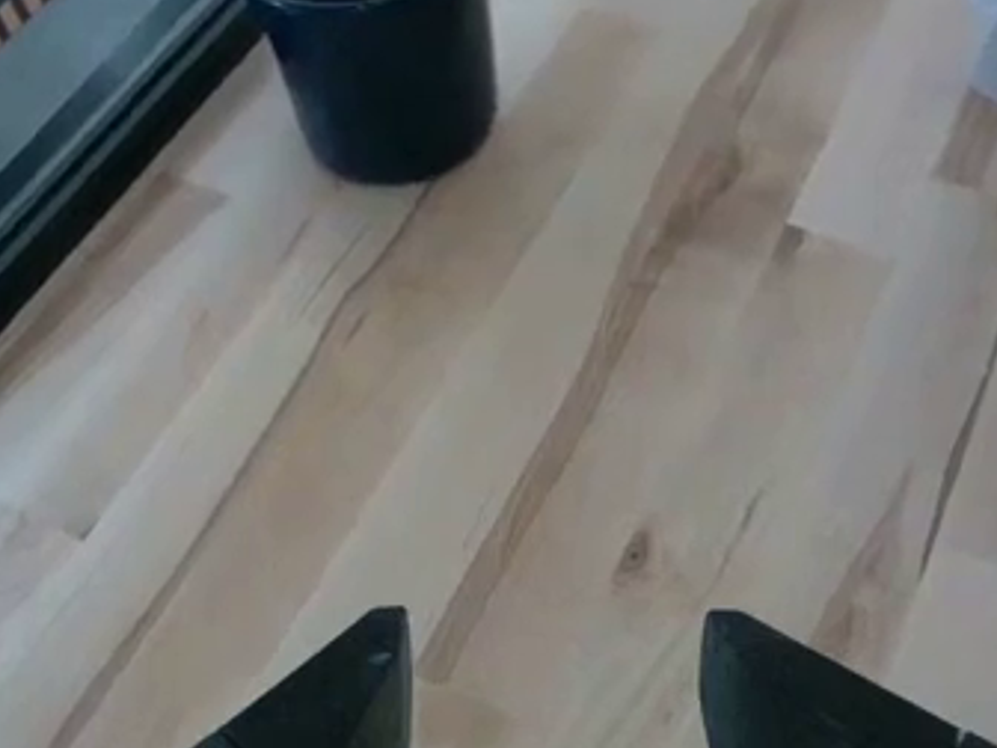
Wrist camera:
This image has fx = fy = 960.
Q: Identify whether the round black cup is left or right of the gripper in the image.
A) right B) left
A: B
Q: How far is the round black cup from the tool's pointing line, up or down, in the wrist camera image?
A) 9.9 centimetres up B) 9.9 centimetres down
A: A
